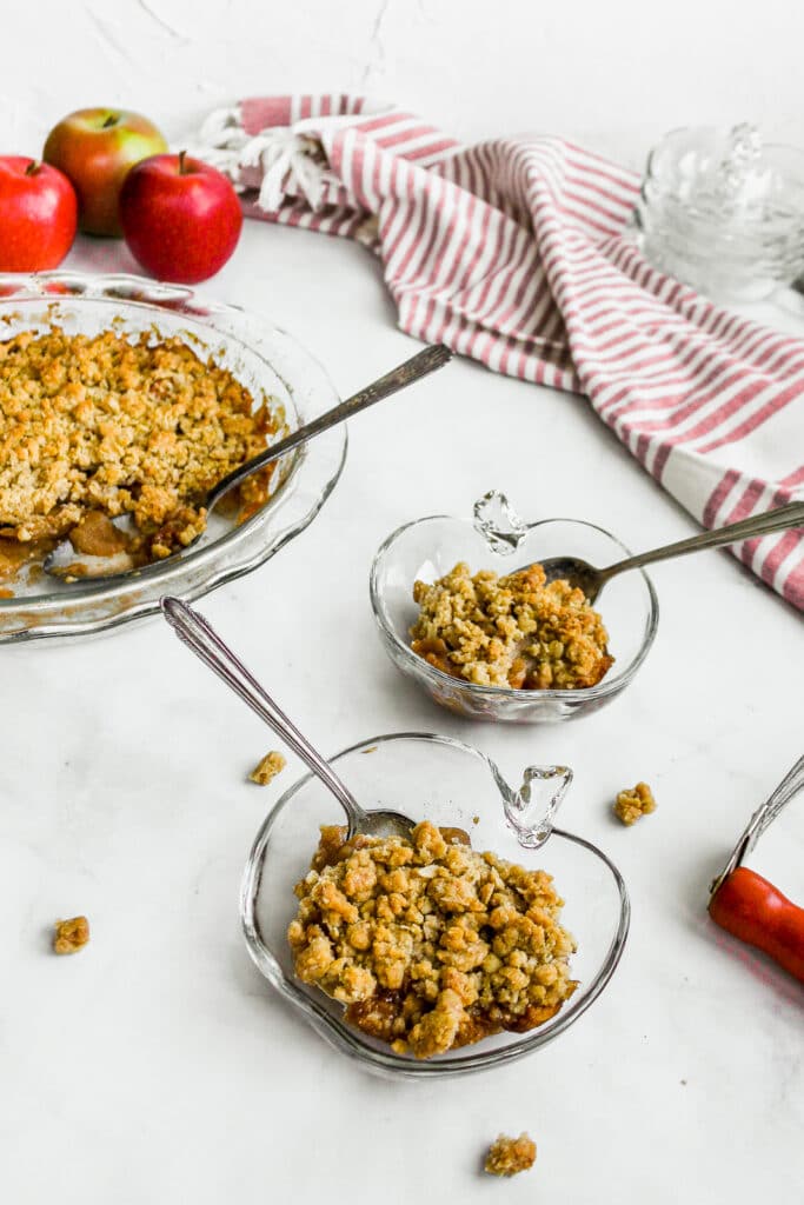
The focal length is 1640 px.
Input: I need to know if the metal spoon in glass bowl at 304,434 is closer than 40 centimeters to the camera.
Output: No.
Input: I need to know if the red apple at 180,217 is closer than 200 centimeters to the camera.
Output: Yes.
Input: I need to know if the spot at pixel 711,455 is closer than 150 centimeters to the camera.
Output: Yes.
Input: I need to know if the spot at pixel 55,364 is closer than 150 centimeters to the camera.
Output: Yes.
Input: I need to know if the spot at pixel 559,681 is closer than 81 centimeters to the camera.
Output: Yes.
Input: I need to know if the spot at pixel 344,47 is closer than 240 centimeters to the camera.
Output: Yes.
